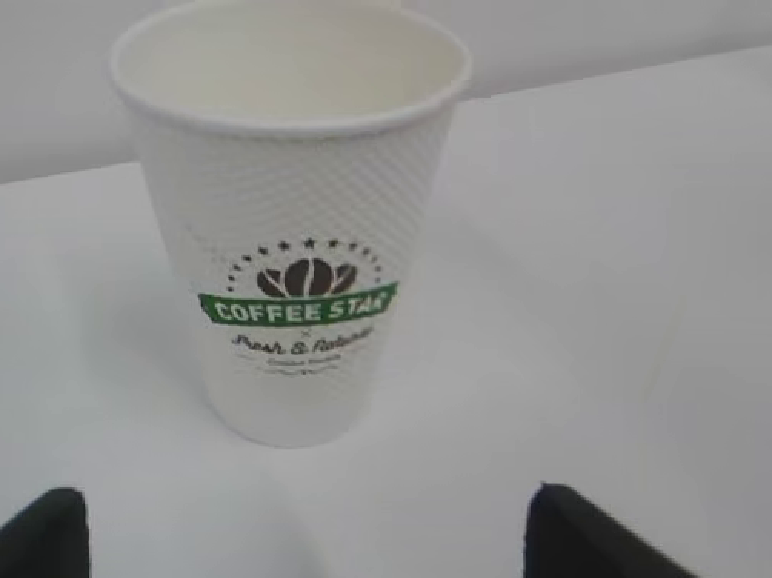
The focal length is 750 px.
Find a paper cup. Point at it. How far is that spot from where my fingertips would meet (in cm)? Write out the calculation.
Where the fingertips would meet: at (308, 544), depth ≈ 12.0 cm
Paper cup: at (291, 122), depth ≈ 16.6 cm
Forward = object depth − fingertip depth = 16.6 − 12.0 = 4.6 cm
Right of the fingertips ≈ -0.3 cm
Down from the fingertips ≈ -8.0 cm
Straight-line distance = √(forward² + right² + down²) = √(4.6² + (-0.3)² + (-8.0)²) = 9.2 cm
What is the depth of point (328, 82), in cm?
23.4
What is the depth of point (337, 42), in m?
0.227
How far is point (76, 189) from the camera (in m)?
0.386
